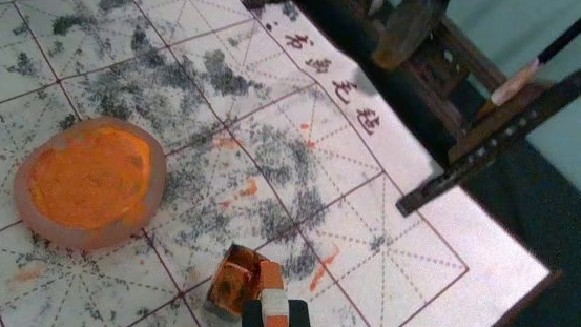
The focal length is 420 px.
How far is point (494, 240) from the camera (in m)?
0.335
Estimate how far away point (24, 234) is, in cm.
27.5
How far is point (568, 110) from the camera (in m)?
0.359
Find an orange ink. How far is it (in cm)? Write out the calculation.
Pixel: (87, 185)
Edges: (31, 193), (151, 166)
Span in the image = √((151 − 31)² + (193 − 166)²) = 123 px
True span ≈ 8.0 cm
Distance from the camera = focal length × true span ÷ span in the image = 420 × 8.0 ÷ 123 = 27.3 cm
